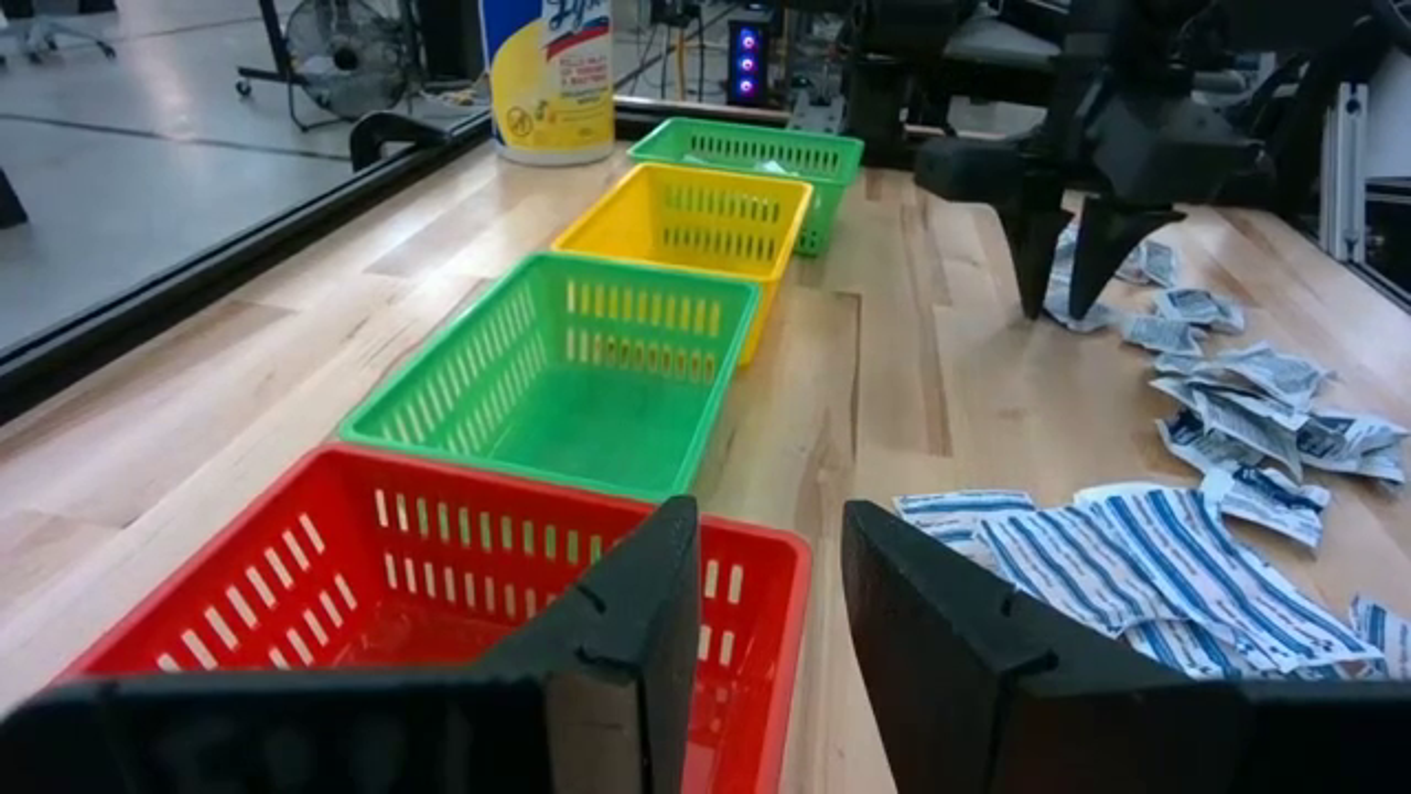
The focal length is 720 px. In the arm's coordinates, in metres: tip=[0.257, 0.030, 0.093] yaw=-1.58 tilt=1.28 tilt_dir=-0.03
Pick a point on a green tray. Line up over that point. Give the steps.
Green tray: at (561, 393)
Going straight down, the gripper lands at: (742, 765)
Gap right in the image ≈ -0.081 m
Gap up in the image ≈ 0.221 m
Image right, in the arm's axes = (cos(yaw), sin(yaw)) = (cos(-1.58), sin(-1.58)) = (-0.009, -1.000)
Image up, in the arm's axes = (-sin(yaw), cos(yaw)) = (1.000, -0.009)
Move = gap right × image right + gap up × image up = -0.081 × (-0.009, -1.000) + 0.221 × (1.000, -0.009) = (0.222, 0.079) m
New position = tip + move = (0.257, 0.030) + (0.222, 0.079) = (0.479, 0.109) m
Length of the move = √(0.222² + 0.079²) = 0.236 m
Lined up before the move (within 0.02 m)? 0.236 ≥ 0.02, so no
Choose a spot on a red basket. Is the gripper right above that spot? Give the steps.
Red basket: at (393, 554)
Going straight down, the gripper lands at: (742, 765)
Gap right in the image ≈ -0.116 m
Gap up in the image ≈ 0.091 m
Image right, in the arm's axes = (cos(yaw), sin(yaw)) = (cos(-1.58), sin(-1.58)) = (-0.009, -1.000)
Image up, in the arm's axes = (-sin(yaw), cos(yaw)) = (1.000, -0.009)
Move = gap right × image right + gap up × image up = -0.116 × (-0.009, -1.000) + 0.091 × (1.000, -0.009) = (0.092, 0.115) m
New position = tip + move = (0.257, 0.030) + (0.092, 0.115) = (0.349, 0.145) m
Length of the move = √(0.092² + 0.115²) = 0.147 m
Lined up (within 0.02 m)? 0.147 ≥ 0.02, so no
